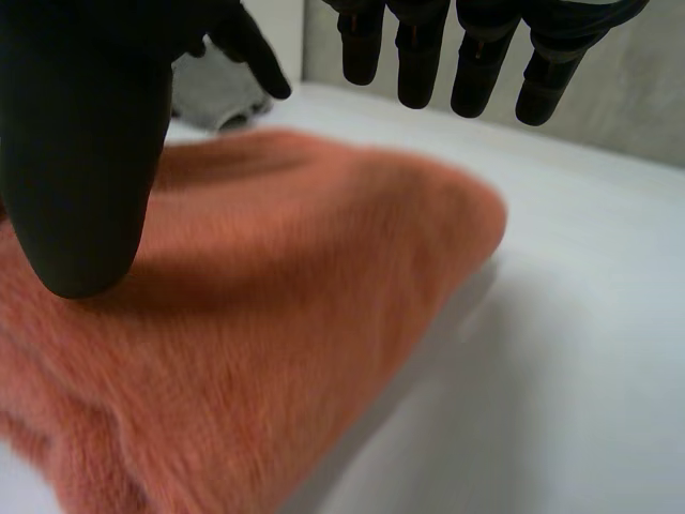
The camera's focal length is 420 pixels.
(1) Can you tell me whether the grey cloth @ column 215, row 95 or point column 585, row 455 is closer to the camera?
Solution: Point column 585, row 455 is closer to the camera.
